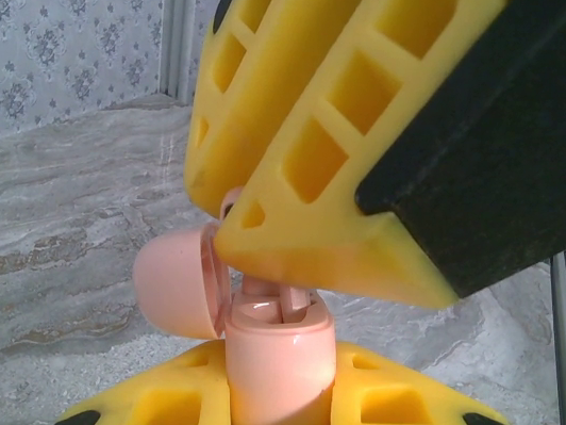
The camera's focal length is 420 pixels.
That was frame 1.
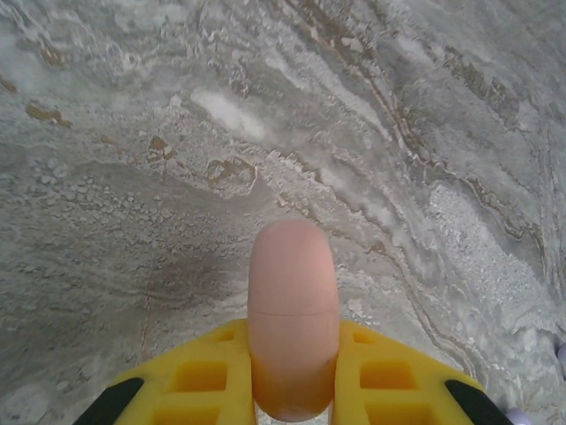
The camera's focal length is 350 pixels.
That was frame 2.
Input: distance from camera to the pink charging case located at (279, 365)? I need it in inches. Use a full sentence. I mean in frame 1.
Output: From where the picture was taken, the pink charging case located at (279, 365) is about 2.6 inches away.
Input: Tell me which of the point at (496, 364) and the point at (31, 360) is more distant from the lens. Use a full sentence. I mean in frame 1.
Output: Out of the point at (496, 364) and the point at (31, 360), the one further from the camera is the point at (496, 364).
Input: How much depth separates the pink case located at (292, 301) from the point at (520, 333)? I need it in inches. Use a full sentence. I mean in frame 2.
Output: From the viewpoint, the point at (520, 333) is farther than the pink case located at (292, 301) by approximately 7.3 inches.
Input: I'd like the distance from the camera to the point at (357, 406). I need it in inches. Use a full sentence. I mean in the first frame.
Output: The depth of the point at (357, 406) is 2.6 inches.
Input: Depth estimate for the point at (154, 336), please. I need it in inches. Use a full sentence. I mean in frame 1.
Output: The point at (154, 336) lies at roughly 13.8 inches from the camera.
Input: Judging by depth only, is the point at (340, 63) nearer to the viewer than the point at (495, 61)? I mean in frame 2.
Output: Yes
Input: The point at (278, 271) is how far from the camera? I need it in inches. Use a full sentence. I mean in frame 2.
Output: The distance between the lens and the point at (278, 271) is 2.8 inches.
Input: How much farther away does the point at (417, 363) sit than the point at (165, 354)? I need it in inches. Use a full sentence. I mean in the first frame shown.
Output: Along the optical axis, the point at (417, 363) is offset behind the point at (165, 354) by 2.3 inches.
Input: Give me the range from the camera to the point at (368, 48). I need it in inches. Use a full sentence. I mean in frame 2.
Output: Judging by eye, the point at (368, 48) is 8.0 inches from the camera.
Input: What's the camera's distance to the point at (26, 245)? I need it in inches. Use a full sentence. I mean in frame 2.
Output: The point at (26, 245) appears at a camera distance of 3.8 inches.
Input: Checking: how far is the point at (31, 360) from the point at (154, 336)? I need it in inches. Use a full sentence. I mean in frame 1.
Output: The distance from the point at (31, 360) to the point at (154, 336) is 3.6 inches.
